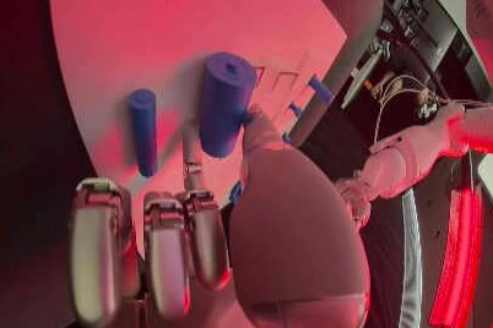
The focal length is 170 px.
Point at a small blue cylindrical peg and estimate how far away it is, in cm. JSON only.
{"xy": [141, 102], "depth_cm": 7.5}
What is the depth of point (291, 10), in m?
0.111
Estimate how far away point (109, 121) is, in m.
0.077
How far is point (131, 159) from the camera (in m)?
0.107
